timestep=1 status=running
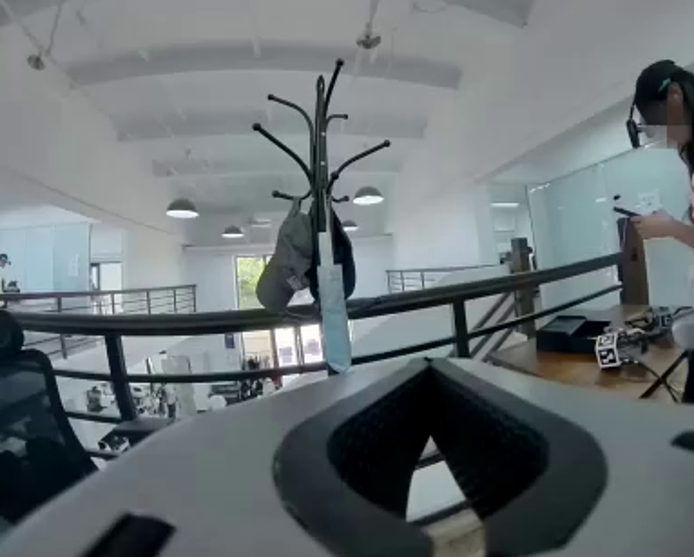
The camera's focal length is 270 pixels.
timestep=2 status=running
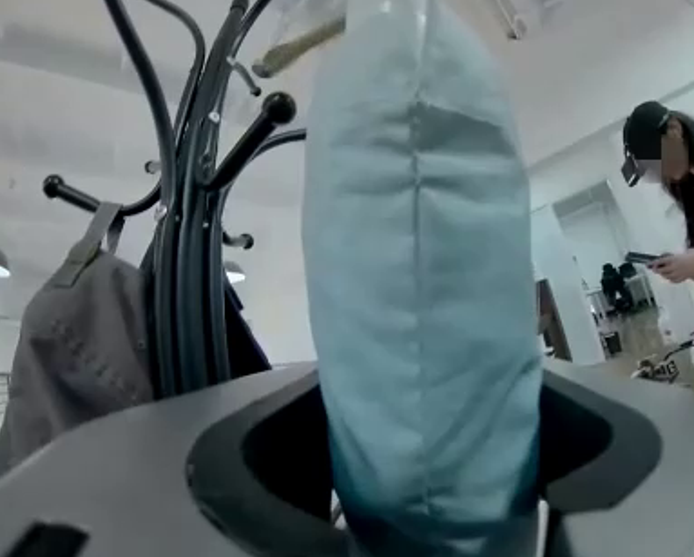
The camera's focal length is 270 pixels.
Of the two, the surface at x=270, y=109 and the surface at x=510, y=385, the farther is the surface at x=270, y=109.
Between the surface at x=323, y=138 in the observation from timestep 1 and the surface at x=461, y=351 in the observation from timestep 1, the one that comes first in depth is the surface at x=323, y=138 in the observation from timestep 1.
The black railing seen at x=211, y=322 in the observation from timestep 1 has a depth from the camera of 101.1 centimetres.
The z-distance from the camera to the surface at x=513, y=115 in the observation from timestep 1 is 221.9 centimetres.
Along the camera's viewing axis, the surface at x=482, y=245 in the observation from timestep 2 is 6.7 centimetres out.
